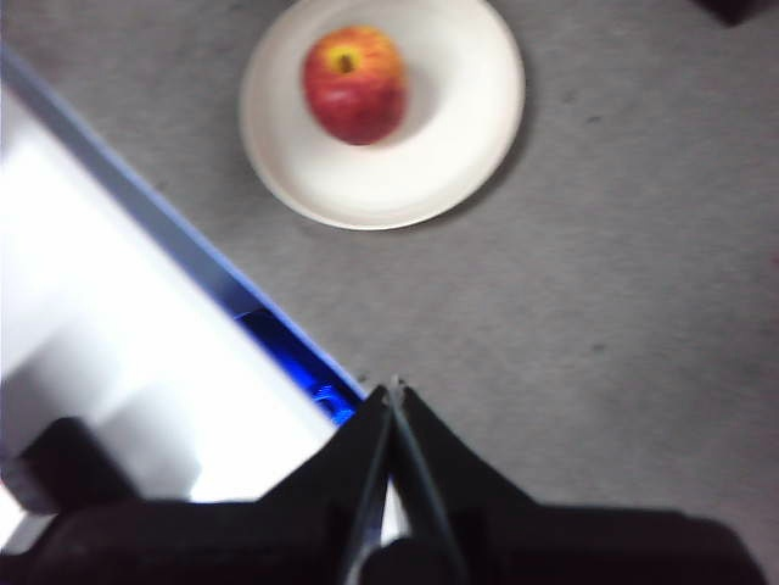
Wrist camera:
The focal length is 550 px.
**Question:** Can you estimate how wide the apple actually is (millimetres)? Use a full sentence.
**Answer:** To grasp the apple, the gripper must open about 67 millimetres.

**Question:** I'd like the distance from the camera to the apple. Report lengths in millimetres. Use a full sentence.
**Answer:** The camera is separated from the apple by 354 millimetres.

